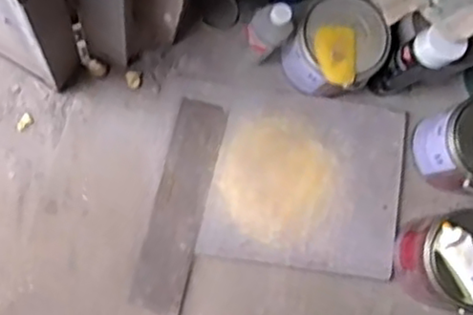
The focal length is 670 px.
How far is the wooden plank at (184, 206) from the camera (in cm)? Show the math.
Edge pixels: (203, 101), (154, 311)
True span ~ 38.4 cm
Apparent span = sqrt((203 - 154)**2 + (311 - 101)**2) = 216 px
Depth = focal length * true span / apparent span = 670 * 38.4 / 216 = 119.1 cm
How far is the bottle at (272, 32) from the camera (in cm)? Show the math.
Edge pixels: (269, 4), (268, 57)
True span ~ 9.3 cm
Apparent span = sqrt((269 - 268)**2 + (57 - 4)**2) = 53 px
Depth = focal length * true span / apparent span = 670 * 9.3 / 53 = 117.6 cm
